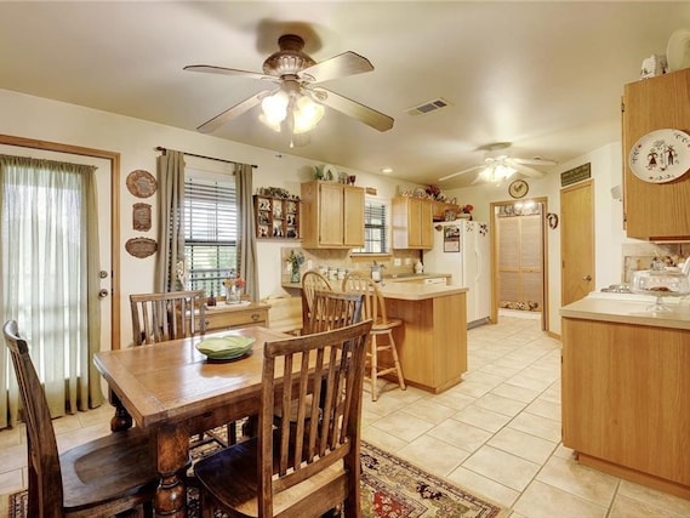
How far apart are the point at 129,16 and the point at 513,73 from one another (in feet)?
7.87

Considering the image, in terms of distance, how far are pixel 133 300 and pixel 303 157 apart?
297cm

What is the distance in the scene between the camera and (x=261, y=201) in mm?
4020

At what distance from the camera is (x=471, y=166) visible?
529 cm

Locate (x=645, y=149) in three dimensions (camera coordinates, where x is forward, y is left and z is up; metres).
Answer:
(1.96, -1.58, 0.58)

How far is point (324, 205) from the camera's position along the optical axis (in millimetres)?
4411

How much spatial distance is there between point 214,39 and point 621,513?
326 cm

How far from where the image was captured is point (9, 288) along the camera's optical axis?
2.55 meters

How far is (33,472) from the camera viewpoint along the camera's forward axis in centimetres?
132

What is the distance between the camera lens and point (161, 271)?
3211mm

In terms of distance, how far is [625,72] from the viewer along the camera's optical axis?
2.54 m

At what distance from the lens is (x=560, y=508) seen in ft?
5.98

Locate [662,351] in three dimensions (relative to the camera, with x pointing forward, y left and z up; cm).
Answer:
(192, -163, -48)

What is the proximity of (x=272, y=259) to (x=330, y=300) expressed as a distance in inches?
87.2

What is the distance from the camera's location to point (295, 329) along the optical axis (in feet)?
12.7

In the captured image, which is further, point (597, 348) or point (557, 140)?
point (557, 140)

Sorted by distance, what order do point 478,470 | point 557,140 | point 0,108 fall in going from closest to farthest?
point 478,470, point 0,108, point 557,140

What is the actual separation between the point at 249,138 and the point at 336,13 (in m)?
2.16

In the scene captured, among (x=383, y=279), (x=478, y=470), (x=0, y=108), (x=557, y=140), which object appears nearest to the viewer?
(x=478, y=470)

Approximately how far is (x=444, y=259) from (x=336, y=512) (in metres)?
5.12

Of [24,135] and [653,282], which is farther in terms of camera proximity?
[24,135]

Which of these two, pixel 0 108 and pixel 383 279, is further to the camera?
pixel 383 279

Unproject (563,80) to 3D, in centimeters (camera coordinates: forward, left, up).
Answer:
(266, -157, 129)
